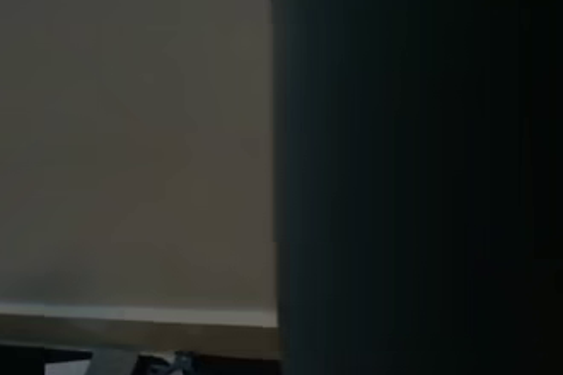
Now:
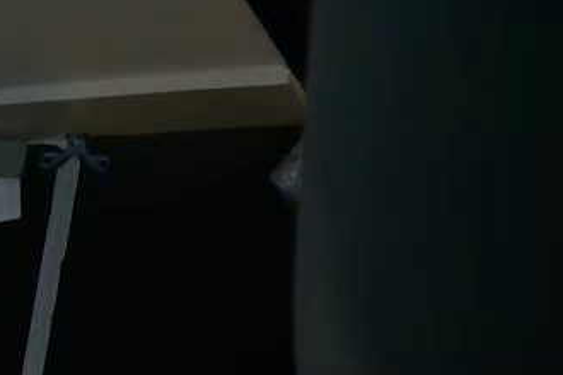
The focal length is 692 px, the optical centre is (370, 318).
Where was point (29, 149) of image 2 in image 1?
[140, 359]
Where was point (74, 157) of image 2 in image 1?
[178, 371]
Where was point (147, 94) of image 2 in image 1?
[261, 326]
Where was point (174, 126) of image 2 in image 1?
[275, 355]
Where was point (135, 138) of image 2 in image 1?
[237, 361]
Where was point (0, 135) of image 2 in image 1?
[117, 344]
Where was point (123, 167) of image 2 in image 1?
out of view
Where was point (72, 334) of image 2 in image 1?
out of view
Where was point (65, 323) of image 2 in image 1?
out of view
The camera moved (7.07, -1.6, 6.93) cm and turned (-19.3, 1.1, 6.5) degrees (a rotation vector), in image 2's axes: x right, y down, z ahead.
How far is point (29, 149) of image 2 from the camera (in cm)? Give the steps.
Match in image 1: (140, 359)
Lens distortion: small
With the camera's turn undone = (140, 359) rotated by (19.3, -1.1, -6.5) degrees = (110, 149)
Disparity in x = 110 - 29 = 81 px
Pixels from centre = 110 - 370 = -260 px
Depth = (focal length * move right - pixels from centre * move ahead) / disparity = (692 * 7.07 - (-260) * 6.93) / 81 = (4892.44 - (-1801.8)) / 81 = 6694.24 / 81 = 82.6 cm
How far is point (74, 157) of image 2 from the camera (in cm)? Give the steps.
Match in image 1: (178, 371)
Lens distortion: small
With the camera's turn undone = (178, 371) rotated by (19.3, -1.1, -6.5) degrees = (152, 157)
Disparity in x = 152 - 74 = 78 px
Pixels from centre = 152 - 370 = -218 px
Depth = (focal length * move right - pixels from centre * move ahead) / disparity = (692 * 7.07 - (-218) * 6.93) / 78 = (4892.44 - (-1510.74)) / 78 = 6403.18 / 78 = 82.1 cm
